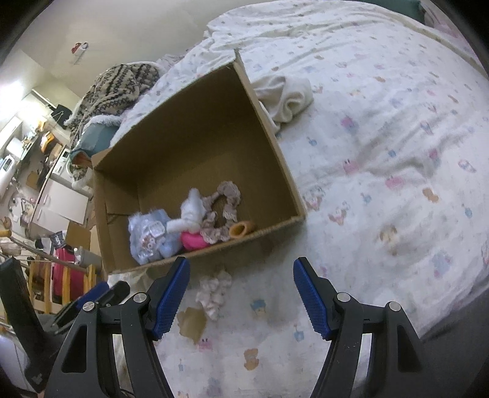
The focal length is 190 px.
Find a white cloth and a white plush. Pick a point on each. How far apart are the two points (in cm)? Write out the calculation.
White cloth: pixel (287, 98), depth ≈ 23.9 cm
White plush: pixel (191, 211), depth ≈ 22.6 cm
Gap in the image plane ≈ 21.3 cm
Depth gap = 23.9 - 22.6 = 1.3 cm
Total distance = √(gap in the image plane² + depth gap²) = √(21.3² + 1.3²) = 21.3 cm
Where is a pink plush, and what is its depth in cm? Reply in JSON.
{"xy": [192, 240], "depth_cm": 23.6}
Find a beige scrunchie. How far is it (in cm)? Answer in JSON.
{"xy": [226, 199], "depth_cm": 26.4}
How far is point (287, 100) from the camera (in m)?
0.242
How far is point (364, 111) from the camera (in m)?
0.211
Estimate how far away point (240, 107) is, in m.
0.241
